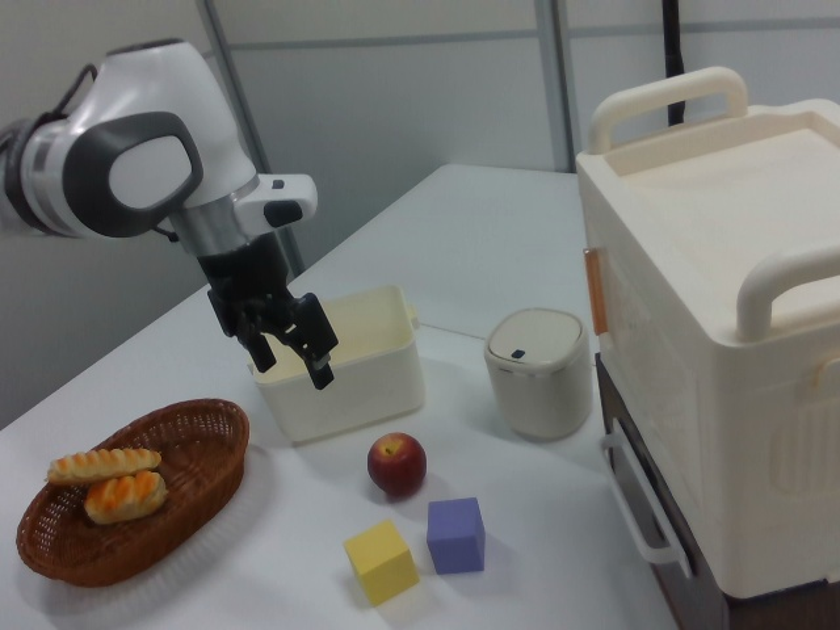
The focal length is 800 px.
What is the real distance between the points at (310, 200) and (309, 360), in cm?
15.7
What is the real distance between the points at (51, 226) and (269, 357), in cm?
27.8
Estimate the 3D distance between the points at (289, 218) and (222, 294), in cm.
10.1
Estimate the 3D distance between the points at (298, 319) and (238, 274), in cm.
6.8
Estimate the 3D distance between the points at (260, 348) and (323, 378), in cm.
10.0
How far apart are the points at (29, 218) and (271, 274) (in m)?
0.20
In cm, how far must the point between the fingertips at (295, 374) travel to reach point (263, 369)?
4.4
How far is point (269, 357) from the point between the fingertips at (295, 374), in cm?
4.5
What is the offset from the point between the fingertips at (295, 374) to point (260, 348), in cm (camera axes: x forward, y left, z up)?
1.5, 4.0, 2.7
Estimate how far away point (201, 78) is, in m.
0.66
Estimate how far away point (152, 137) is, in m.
0.61
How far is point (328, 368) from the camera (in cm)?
78.4
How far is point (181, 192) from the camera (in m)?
0.64
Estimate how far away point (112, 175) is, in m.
0.59
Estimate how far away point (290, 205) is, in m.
0.70
